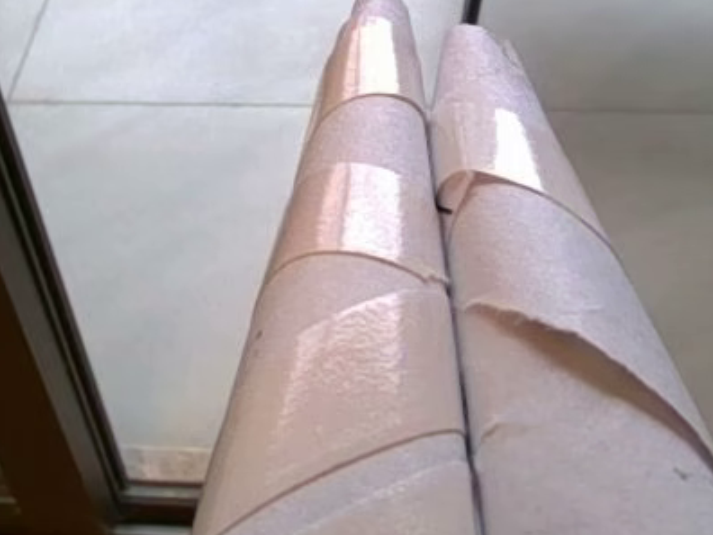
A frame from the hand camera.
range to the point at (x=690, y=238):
1.62 m
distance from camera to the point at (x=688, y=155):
1.72 m
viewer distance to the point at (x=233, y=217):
1.68 m
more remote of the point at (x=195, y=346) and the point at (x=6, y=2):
The point at (x=6, y=2)
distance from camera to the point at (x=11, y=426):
1.14 m
